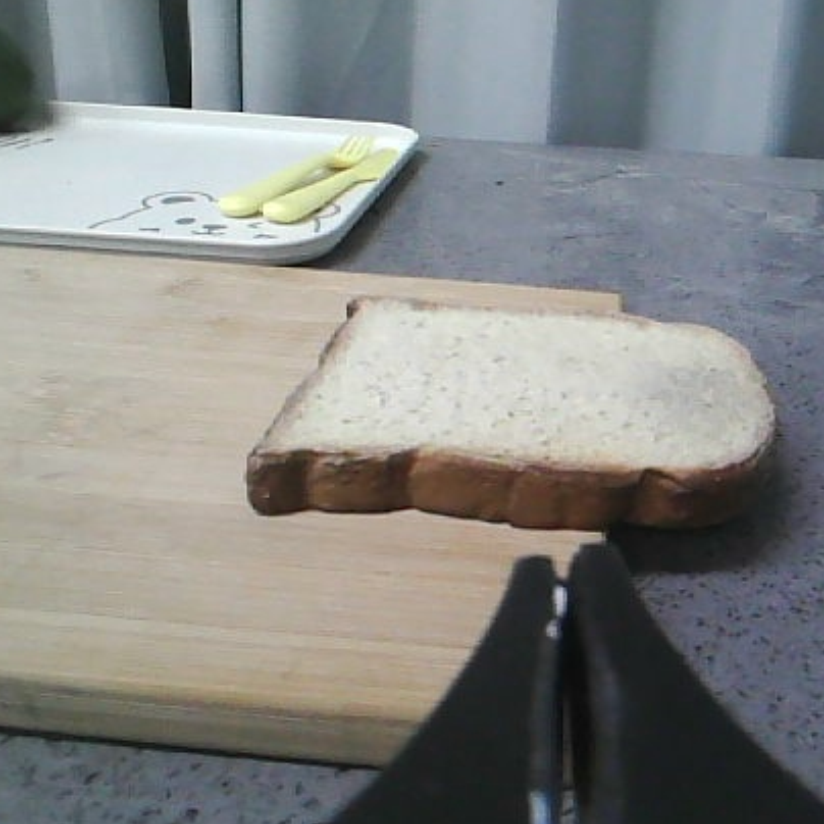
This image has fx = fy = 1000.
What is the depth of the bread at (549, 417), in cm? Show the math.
True span: about 13.5 cm
Endpoints: (285, 404), (774, 429)
Apparent span = sqrt((774 - 285)^2 + (429 - 404)^2) = 490 px
Distance from the camera = focal length * true span / apparent span = 1000 * 13.5 / 490 = 27.6 cm
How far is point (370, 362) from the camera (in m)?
0.303
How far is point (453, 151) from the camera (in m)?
0.692
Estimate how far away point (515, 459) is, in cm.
25.5
